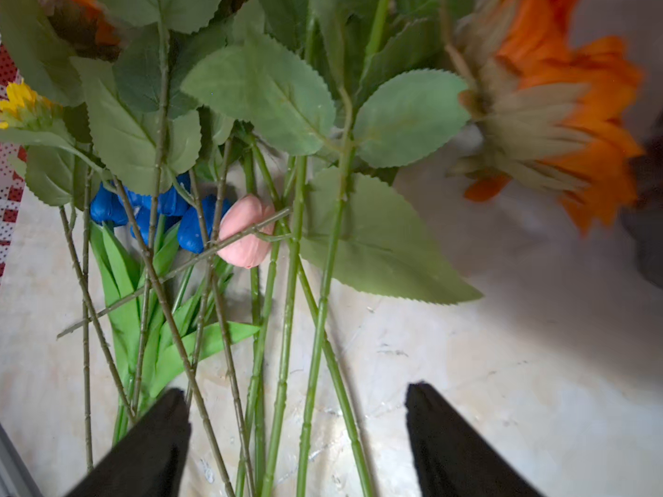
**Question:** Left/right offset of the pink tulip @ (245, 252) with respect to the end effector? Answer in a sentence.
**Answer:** The lateral move that lines the hand up with the pink tulip @ (245, 252) is 32 millimetres to the left.

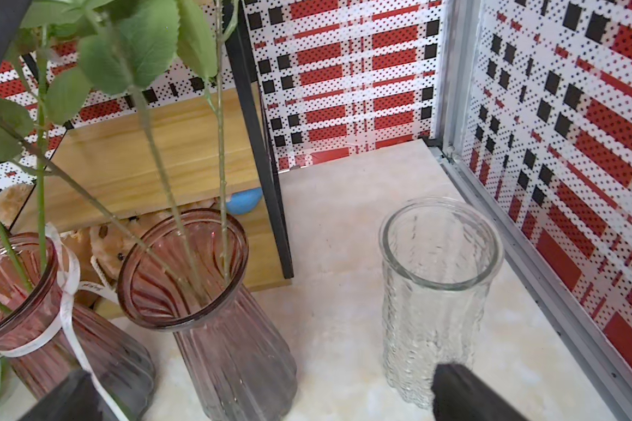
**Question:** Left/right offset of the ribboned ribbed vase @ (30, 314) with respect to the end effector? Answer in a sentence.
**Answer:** The lateral move that lines the hand up with the ribboned ribbed vase @ (30, 314) is 174 millimetres to the left.

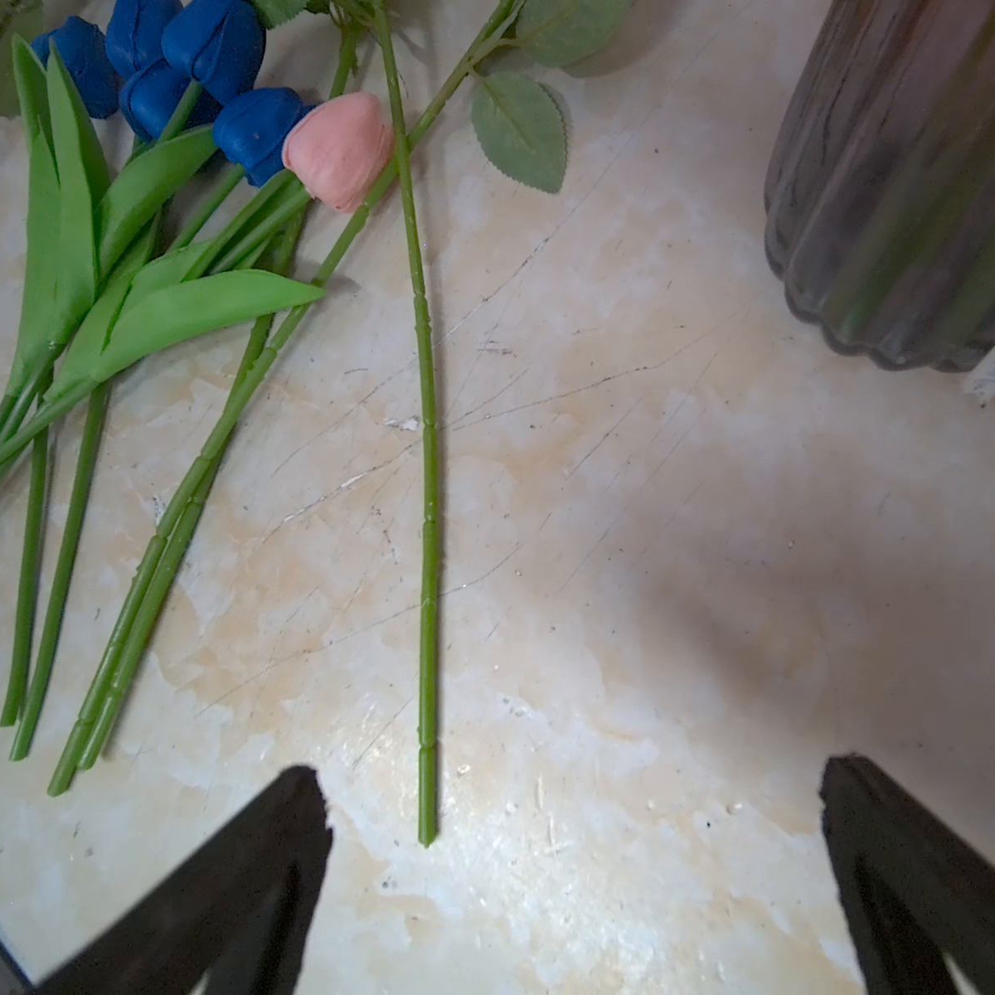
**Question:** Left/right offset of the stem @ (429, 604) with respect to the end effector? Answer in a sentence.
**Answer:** The lateral move that lines the hand up with the stem @ (429, 604) is 53 millimetres to the left.

